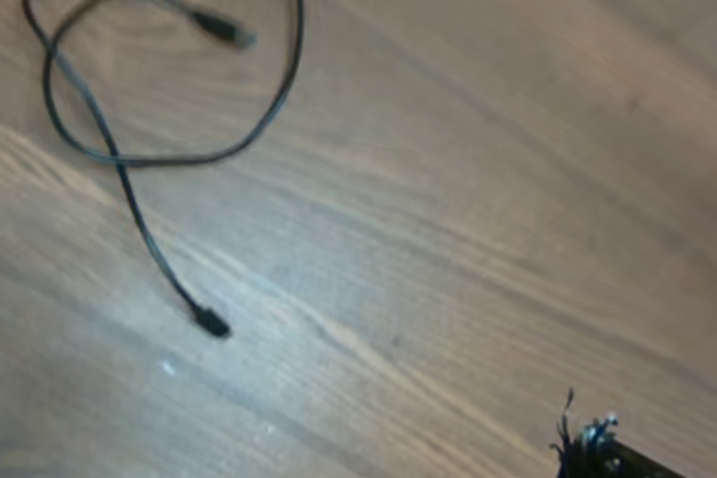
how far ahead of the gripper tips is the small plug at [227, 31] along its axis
0.382 metres
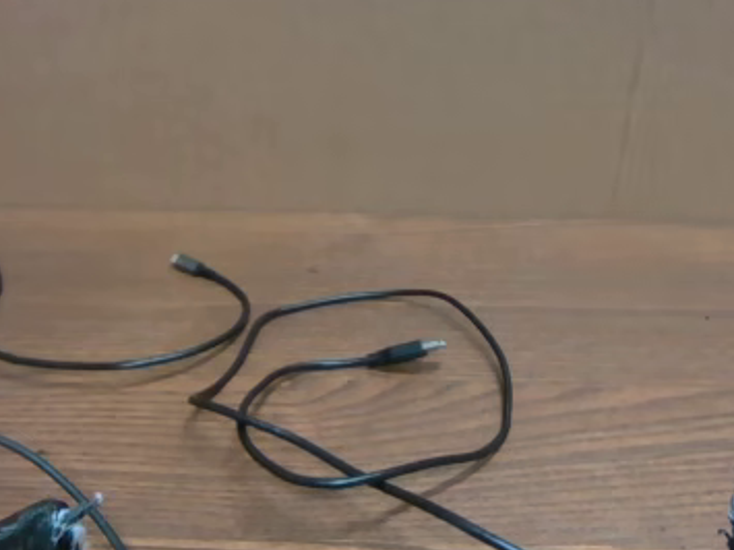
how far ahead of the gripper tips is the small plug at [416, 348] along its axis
0.293 metres
